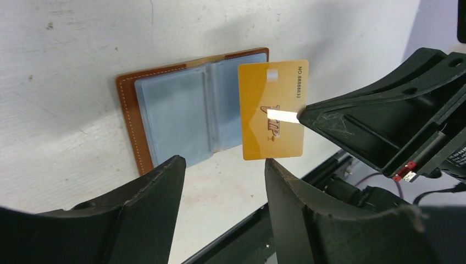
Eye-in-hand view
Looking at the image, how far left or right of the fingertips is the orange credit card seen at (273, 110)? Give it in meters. right by 0.038
